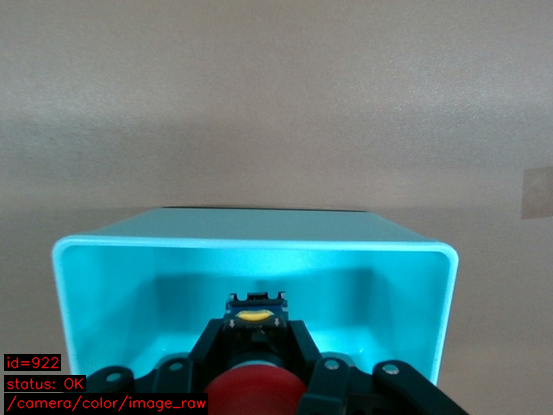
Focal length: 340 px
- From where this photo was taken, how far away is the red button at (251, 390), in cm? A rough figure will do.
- 10 cm
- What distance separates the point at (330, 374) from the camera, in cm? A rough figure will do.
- 11 cm
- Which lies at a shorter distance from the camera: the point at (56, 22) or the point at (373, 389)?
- the point at (373, 389)
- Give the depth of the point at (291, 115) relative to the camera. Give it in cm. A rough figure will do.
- 17 cm
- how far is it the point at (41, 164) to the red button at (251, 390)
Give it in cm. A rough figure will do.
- 16 cm
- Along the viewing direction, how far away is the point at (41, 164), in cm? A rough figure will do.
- 18 cm
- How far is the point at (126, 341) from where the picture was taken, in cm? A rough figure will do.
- 16 cm
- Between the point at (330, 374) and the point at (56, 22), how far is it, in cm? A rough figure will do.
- 20 cm
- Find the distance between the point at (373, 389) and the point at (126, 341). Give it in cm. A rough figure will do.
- 12 cm
